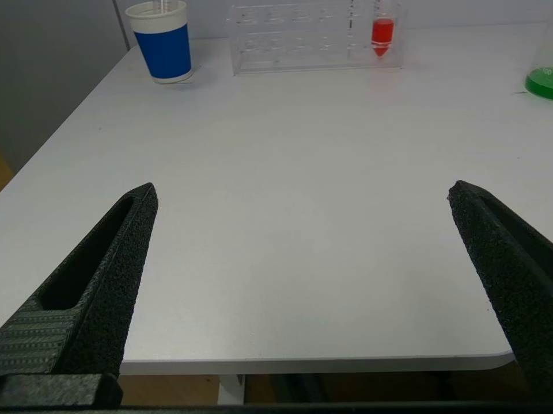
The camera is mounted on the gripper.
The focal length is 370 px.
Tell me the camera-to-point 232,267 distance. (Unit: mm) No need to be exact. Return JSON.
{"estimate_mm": 281}
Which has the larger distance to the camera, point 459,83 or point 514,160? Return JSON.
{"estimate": "point 459,83"}
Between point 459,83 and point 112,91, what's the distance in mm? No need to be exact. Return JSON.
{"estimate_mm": 481}
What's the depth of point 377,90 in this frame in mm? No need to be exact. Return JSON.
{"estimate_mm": 480}
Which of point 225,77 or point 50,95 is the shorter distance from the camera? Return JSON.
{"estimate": "point 225,77"}
